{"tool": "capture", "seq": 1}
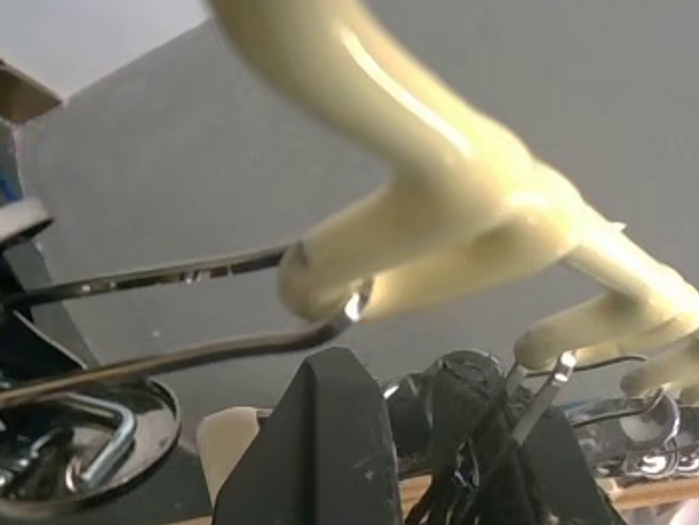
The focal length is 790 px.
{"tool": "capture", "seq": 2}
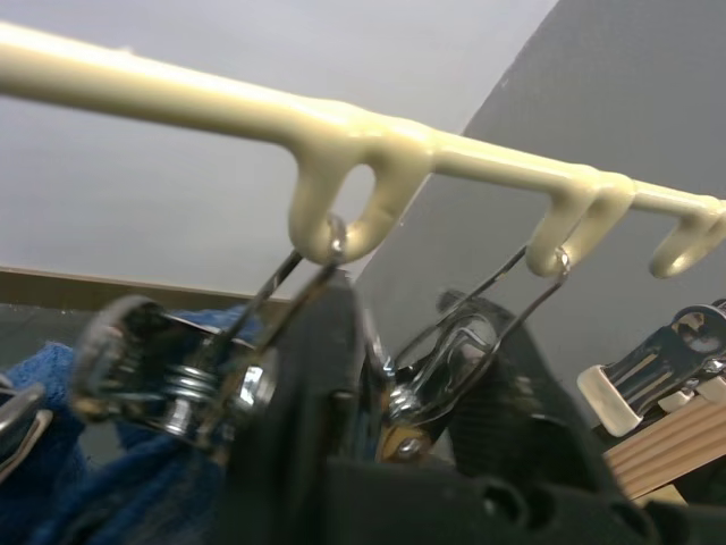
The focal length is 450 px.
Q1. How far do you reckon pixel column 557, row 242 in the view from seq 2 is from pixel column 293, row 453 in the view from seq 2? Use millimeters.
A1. 71 millimeters.

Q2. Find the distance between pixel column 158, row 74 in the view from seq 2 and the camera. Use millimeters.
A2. 64 millimeters.

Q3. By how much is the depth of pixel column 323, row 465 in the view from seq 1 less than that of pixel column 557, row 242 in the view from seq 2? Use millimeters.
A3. 30 millimeters.

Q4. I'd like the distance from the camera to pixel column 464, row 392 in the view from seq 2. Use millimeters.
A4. 80 millimeters.

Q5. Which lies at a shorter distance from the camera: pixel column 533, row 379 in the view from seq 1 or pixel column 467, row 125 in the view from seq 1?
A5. Pixel column 467, row 125 in the view from seq 1.

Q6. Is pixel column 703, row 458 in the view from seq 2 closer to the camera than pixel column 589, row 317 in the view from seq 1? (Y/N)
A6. N.

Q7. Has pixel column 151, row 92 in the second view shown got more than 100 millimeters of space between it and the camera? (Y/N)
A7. N.

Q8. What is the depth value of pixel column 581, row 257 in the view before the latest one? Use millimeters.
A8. 75 millimeters.

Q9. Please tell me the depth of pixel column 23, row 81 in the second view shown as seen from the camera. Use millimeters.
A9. 56 millimeters.

